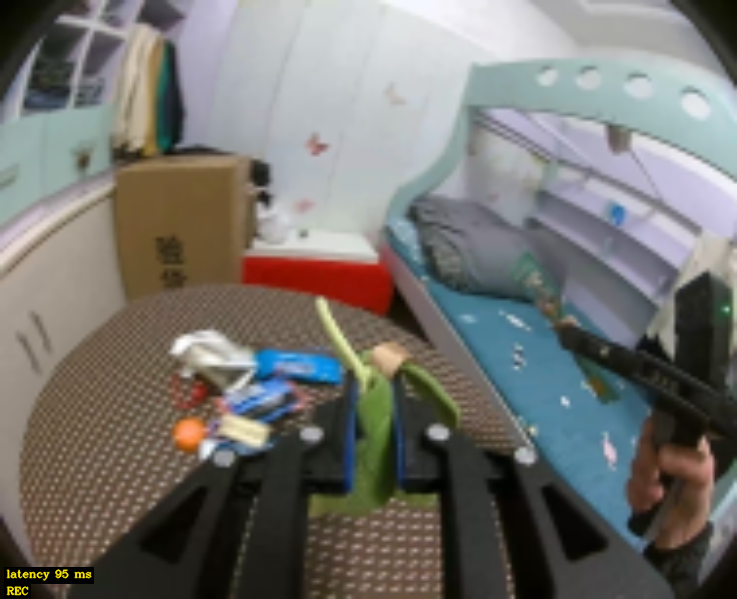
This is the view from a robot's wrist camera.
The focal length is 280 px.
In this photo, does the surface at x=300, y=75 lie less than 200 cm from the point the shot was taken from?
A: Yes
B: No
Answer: A: Yes
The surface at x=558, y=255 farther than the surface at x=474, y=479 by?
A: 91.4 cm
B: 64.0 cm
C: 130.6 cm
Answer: C: 130.6 cm
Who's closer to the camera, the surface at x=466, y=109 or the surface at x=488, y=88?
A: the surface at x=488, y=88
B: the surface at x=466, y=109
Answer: A: the surface at x=488, y=88
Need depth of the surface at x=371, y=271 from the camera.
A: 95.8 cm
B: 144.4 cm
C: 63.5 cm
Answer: B: 144.4 cm
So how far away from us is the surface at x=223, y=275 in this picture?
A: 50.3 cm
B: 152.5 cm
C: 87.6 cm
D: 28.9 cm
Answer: C: 87.6 cm
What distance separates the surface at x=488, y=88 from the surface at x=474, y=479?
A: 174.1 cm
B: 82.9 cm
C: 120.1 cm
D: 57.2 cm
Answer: A: 174.1 cm
